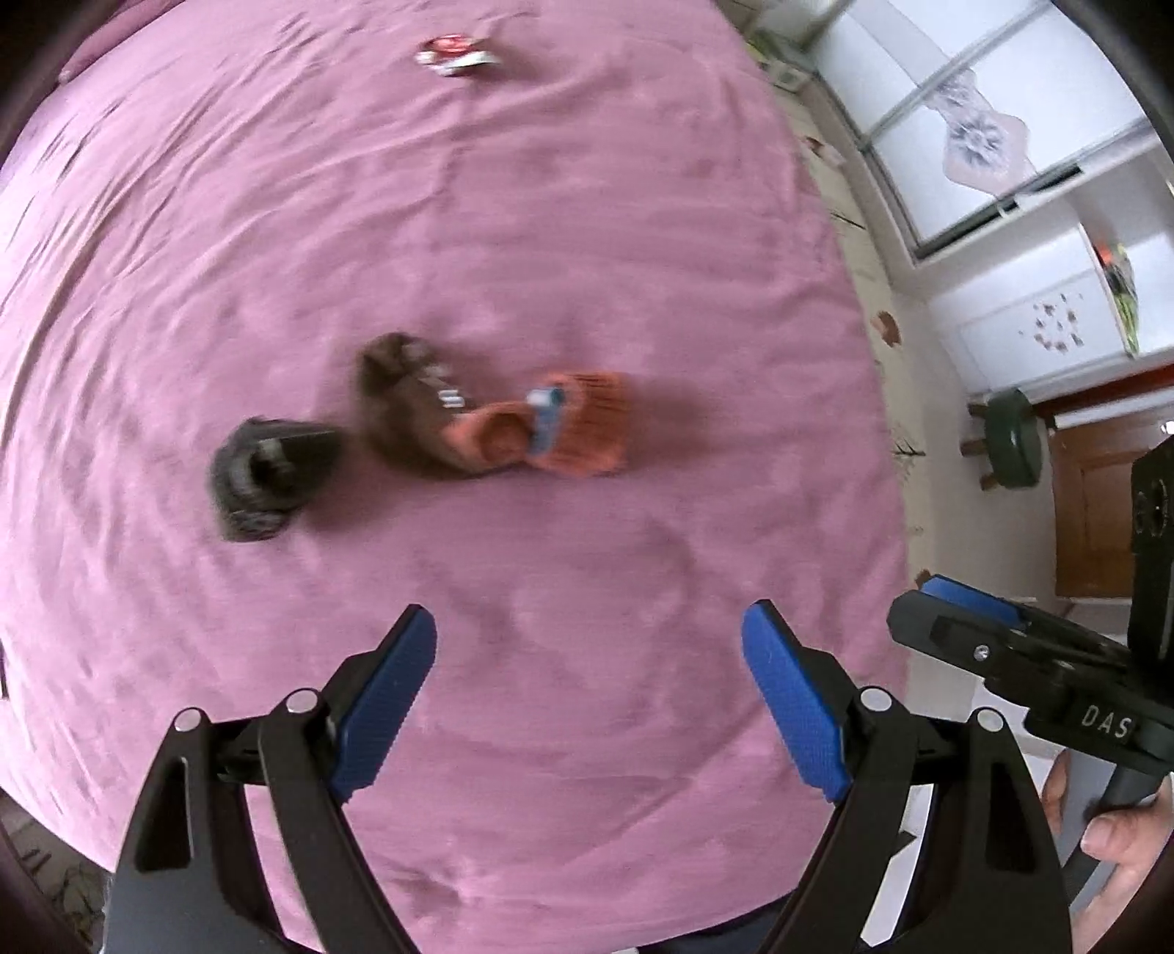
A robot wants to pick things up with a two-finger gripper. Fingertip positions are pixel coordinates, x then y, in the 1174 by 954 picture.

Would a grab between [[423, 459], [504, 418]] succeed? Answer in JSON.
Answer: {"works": false, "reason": "finger_hits_object"}

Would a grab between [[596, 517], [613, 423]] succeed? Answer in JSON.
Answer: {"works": false, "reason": "finger_hits_object"}

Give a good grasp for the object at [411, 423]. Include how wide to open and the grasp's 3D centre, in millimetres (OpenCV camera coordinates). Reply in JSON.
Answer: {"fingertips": [[461, 491], [483, 394]], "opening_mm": 52, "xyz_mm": [-60, -25, 226]}

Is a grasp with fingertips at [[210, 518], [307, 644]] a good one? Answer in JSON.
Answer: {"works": false, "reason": "slips"}

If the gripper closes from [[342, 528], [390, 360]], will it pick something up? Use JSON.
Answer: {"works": false, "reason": "misses"}

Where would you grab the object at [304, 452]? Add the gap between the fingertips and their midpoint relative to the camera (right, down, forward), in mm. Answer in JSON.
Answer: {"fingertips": [[257, 569], [302, 401]], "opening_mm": 89, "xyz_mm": [-157, -3, 187]}

